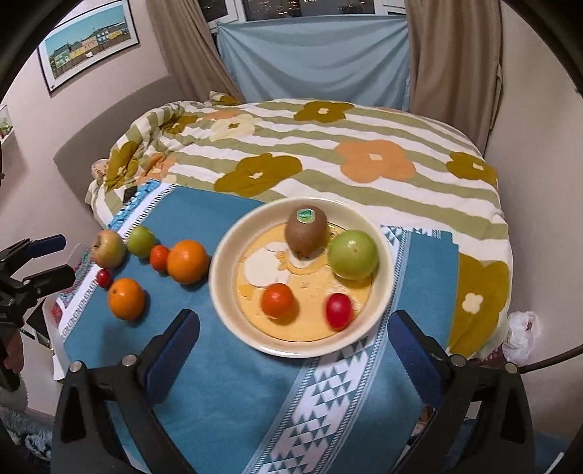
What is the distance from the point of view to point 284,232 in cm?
29.7

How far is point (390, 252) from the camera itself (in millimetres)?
224

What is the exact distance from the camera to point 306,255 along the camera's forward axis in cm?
27.1

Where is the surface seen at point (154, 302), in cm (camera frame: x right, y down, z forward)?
(-19.4, 7.5, 26.6)

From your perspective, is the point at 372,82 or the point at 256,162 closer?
the point at 256,162

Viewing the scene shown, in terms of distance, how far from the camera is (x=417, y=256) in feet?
0.811

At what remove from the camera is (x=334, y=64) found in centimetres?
101.9

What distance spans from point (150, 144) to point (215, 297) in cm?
113.8

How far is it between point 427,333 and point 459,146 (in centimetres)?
93.9

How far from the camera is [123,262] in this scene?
1.055 feet

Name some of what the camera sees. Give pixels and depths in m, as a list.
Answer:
- flowered striped quilt (328, 146): 0.746 m

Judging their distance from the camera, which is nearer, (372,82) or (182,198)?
(182,198)

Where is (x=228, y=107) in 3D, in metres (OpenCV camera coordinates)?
(-0.408, -0.904, 1.177)

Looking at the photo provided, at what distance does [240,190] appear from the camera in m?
0.680

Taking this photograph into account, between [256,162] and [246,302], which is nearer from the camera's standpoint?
[246,302]

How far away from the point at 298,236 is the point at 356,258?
0.072m

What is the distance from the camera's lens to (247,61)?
1146mm

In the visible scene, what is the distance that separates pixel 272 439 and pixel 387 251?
0.757 feet
